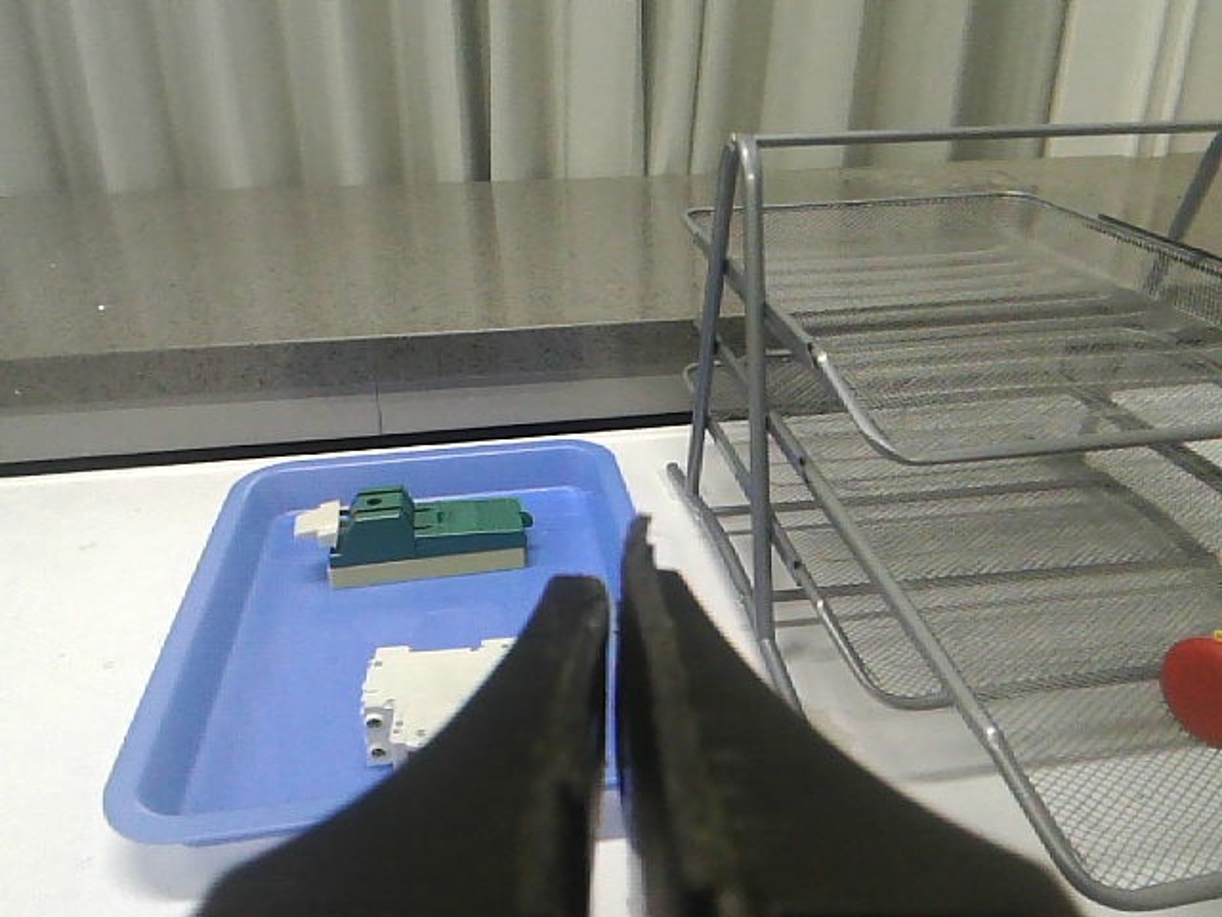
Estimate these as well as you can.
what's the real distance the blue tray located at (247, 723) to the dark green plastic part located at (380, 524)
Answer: 13.4 centimetres
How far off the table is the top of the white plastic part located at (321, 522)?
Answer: 4.3 centimetres
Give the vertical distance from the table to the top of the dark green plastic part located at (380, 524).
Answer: 4.9 centimetres
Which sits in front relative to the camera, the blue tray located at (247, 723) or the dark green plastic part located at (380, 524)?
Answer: The blue tray
